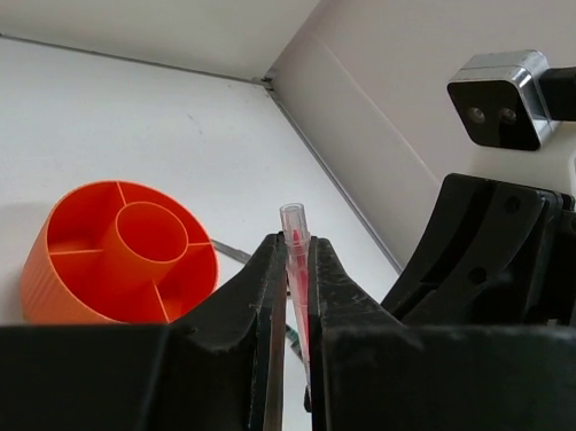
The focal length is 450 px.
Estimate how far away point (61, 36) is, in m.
0.636
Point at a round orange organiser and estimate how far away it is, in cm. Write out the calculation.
Pixel: (121, 253)
Edges: (30, 252), (213, 252)
Size in pixels = 213 − 30 = 183 px
True size ≈ 14.8 cm
Distance from the camera = focal length × true size ÷ size in pixels = 450 × 14.8 ÷ 183 = 36.4 cm
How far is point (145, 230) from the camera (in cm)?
38.6
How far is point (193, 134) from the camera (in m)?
0.695
